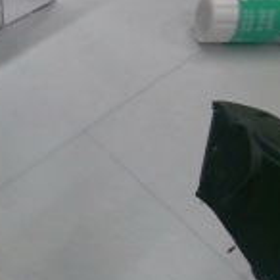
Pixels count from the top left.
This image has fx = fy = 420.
### I need to know which is nearer the camera, pixel 217,23 or pixel 94,229.
Pixel 94,229.

### I need to know which is nearer the camera, pixel 4,269 or pixel 50,87.
Pixel 4,269.

### Depth of pixel 183,179 from the viewer? No need to be exact. Say it as you would aloud.
One hundred ninety-four millimetres.

### How far does the camera sit from pixel 12,117? No need to be exact. Say it as you would aloud.
One hundred ninety-four millimetres.

